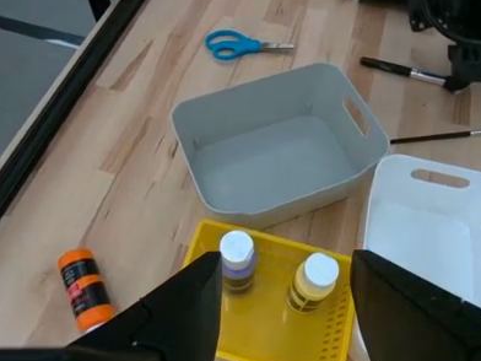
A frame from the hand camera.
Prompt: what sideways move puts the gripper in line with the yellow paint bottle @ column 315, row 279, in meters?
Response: 0.035 m right

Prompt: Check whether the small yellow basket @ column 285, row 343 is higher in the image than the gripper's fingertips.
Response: no

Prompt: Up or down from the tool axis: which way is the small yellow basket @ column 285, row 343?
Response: down

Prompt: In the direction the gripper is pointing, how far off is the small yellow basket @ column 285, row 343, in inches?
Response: around 8.3 in

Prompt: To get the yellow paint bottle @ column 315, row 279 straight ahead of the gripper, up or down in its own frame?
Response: down

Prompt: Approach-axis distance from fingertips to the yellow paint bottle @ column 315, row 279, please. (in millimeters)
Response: around 170 mm

